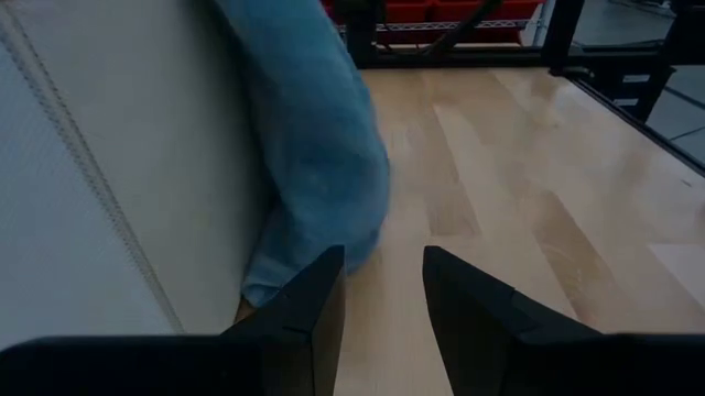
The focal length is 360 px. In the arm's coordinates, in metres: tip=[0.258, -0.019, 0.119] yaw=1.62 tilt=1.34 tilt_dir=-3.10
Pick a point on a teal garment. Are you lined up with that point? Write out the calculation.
Teal garment: pixel (326, 163)
Where the gripper would land if lowered vertically: below the image
Gap right in the image ≈ -0.028 m
Gap up in the image ≈ 0.107 m
Image right, in the arm's axes = (cos(yaw), sin(yaw)) = (cos(1.62), sin(1.62)) = (-0.049, 0.999)
Image up, in the arm's axes = (-sin(yaw), cos(yaw)) = (-0.999, -0.049)
Move = gap right * image right + gap up * image up = -0.028 * (-0.049, 0.999) + 0.107 * (-0.999, -0.049) = (-0.106, -0.033) m
New position = tip + move = (0.258, -0.019) + (-0.106, -0.033) = (0.152, -0.052) m
Length of the move = sqrt((-0.106)^2 + (-0.033)^2) = 0.111 m
Lined up (within 0.02 m)? 0.111 >= 0.02, so no
